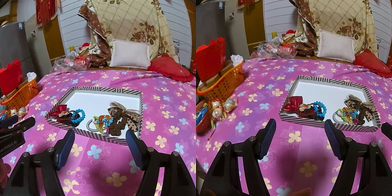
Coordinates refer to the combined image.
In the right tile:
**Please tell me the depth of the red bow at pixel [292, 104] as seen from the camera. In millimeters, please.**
That's 308 mm.

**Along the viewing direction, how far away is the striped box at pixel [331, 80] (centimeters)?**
38.5 cm.

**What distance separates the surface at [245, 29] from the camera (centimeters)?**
It's 94.9 cm away.

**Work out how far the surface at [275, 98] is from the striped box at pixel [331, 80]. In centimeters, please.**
The distance is about 25.4 cm.

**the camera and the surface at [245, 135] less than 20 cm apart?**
no

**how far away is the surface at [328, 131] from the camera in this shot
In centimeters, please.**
Close to 9.7 cm.

